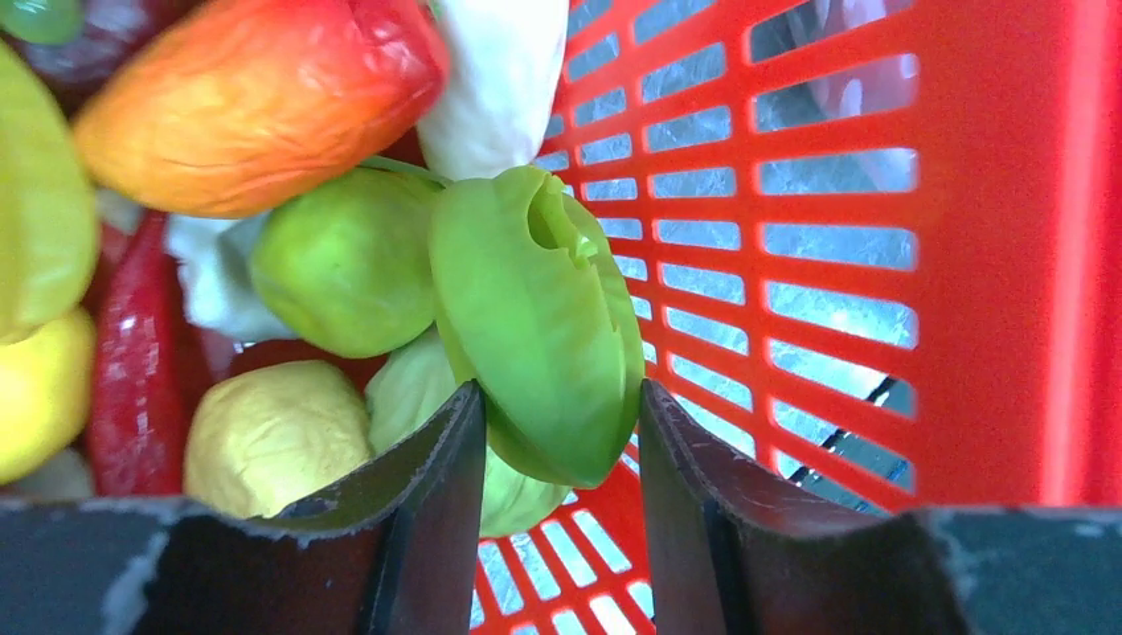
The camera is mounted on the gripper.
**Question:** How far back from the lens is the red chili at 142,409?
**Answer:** It's roughly 21.4 centimetres from the lens.

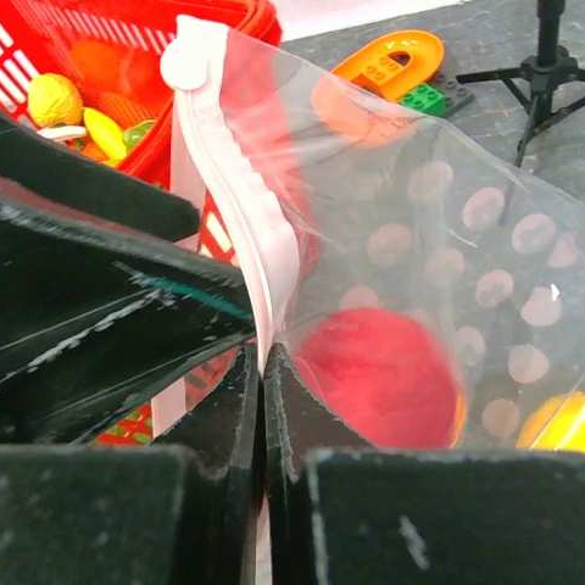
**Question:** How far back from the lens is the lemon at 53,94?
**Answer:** It's roughly 57.6 centimetres from the lens.

